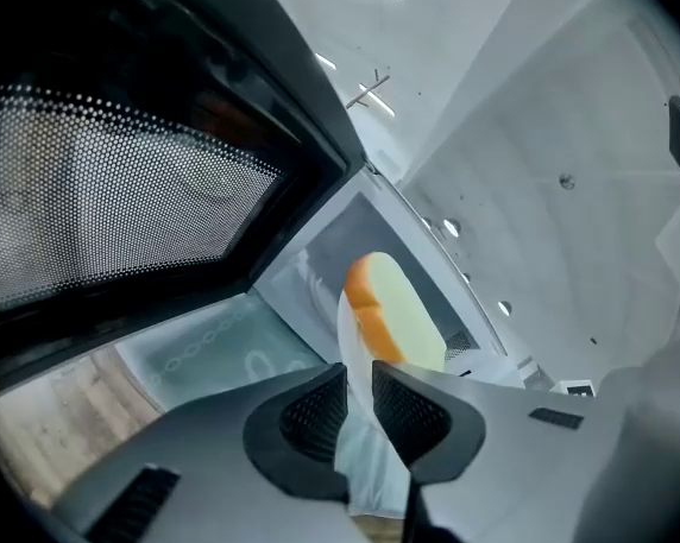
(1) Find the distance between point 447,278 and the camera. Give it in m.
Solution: 0.197 m
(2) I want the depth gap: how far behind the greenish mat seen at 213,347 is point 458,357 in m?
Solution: 0.049 m
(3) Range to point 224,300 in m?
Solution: 0.223 m
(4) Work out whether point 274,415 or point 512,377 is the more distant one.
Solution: point 512,377
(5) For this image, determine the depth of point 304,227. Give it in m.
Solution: 0.218 m
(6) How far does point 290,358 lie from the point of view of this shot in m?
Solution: 0.245 m
